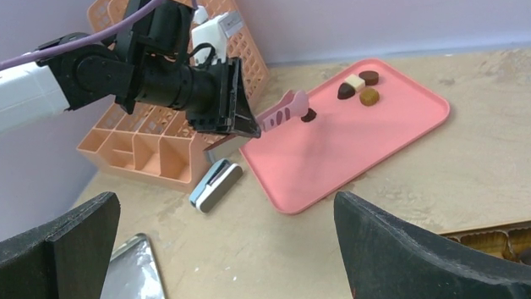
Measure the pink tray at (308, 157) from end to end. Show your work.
Physical size ~ 30.6 cm
Endpoints: (258, 181), (415, 82)
Size in the image = sqrt((415 - 258)**2 + (181 - 82)**2) = 186 px
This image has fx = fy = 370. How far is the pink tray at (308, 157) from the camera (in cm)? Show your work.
Depth = focal length * physical size / size in the image = 370 * 30.6 / 186 = 60.9 cm
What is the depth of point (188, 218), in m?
0.65
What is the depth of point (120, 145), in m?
0.78
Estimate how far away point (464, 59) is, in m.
0.59
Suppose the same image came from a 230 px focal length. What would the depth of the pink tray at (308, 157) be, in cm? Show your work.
Depth = focal length * physical size / size in the image = 230 * 30.6 / 186 = 37.8 cm
